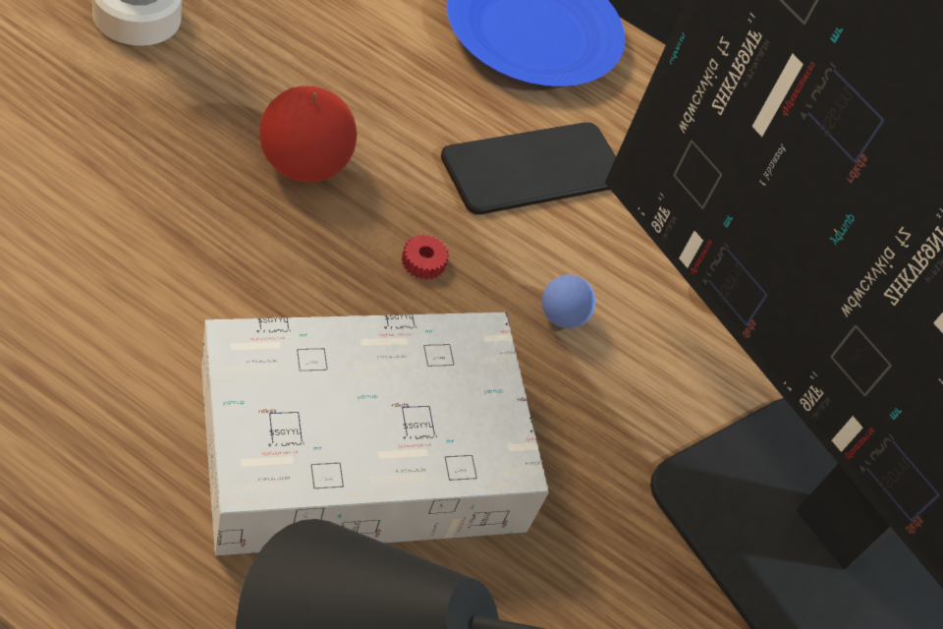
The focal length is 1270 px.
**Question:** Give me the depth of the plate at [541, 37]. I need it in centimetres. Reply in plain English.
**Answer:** Around 122.0 cm.

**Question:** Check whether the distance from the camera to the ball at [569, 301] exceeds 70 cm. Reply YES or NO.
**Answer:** YES

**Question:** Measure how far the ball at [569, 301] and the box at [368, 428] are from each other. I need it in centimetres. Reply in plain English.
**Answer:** About 21.6 cm.

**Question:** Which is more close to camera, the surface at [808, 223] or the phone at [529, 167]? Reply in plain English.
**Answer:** The surface at [808, 223] is the nearer one.

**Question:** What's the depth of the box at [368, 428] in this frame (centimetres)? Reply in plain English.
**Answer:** Maybe 86.0 cm.

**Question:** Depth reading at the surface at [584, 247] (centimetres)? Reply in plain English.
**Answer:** Close to 108.1 cm.

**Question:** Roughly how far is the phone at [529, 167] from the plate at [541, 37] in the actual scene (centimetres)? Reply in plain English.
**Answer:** About 17.6 cm.

